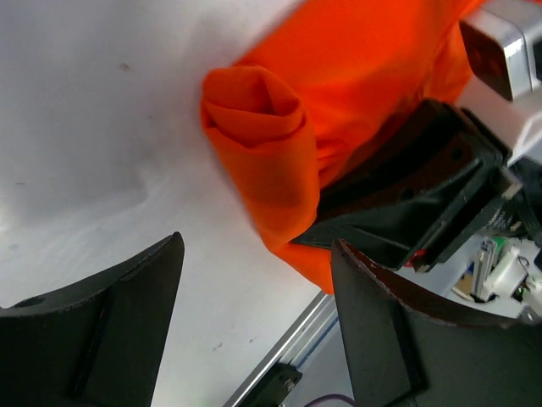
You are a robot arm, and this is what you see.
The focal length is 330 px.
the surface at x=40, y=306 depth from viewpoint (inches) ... 3
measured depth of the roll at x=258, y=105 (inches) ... 6
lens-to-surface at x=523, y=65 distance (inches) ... 6
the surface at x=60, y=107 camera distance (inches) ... 5
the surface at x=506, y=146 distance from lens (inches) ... 7
